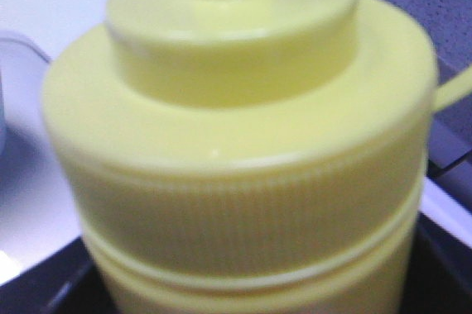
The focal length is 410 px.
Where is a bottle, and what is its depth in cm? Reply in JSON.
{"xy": [238, 123], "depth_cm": 5.8}
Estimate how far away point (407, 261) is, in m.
0.08
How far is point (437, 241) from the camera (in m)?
0.08
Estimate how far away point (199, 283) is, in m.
0.06
